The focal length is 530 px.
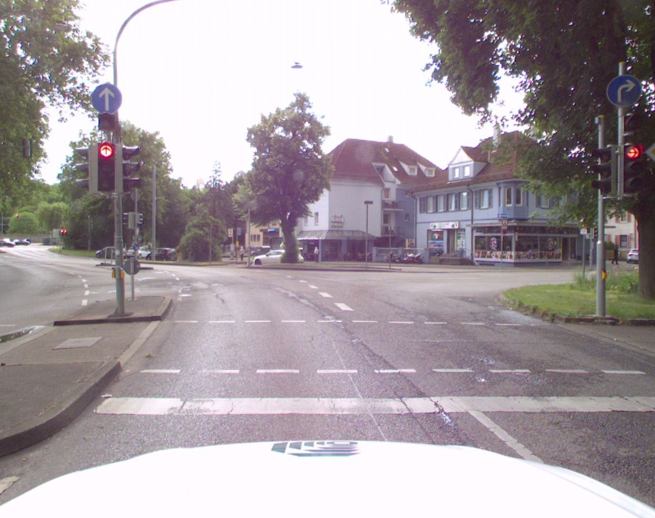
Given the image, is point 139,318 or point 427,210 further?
point 427,210

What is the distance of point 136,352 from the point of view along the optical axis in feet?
23.3

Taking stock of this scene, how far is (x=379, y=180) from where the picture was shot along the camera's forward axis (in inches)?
2306

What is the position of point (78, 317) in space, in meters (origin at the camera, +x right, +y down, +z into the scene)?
(-5.08, 1.16, 10.60)

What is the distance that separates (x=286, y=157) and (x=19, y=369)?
95.4ft

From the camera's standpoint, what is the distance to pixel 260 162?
35.3 metres

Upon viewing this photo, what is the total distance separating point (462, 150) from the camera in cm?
4936

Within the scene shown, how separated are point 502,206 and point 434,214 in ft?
29.9

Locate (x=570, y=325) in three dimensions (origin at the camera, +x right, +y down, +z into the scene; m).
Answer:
(4.57, 1.23, 10.31)

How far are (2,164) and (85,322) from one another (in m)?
30.6

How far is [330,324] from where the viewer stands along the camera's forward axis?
9845mm

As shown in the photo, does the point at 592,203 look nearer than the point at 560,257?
Yes

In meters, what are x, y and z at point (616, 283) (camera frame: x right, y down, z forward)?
(10.44, 0.86, 19.73)

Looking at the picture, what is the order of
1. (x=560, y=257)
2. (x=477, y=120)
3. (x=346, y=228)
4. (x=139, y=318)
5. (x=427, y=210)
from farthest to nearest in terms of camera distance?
(x=346, y=228), (x=427, y=210), (x=560, y=257), (x=477, y=120), (x=139, y=318)

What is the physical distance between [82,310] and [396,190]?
5138 cm

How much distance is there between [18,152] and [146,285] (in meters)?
19.0

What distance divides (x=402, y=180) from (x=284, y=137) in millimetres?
28443

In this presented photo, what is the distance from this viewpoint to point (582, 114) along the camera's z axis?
14466mm

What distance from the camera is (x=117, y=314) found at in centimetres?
1034

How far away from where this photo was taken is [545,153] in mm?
14663

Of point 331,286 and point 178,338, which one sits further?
point 331,286

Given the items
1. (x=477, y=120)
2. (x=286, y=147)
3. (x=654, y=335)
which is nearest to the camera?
(x=654, y=335)

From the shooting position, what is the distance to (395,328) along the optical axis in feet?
31.5
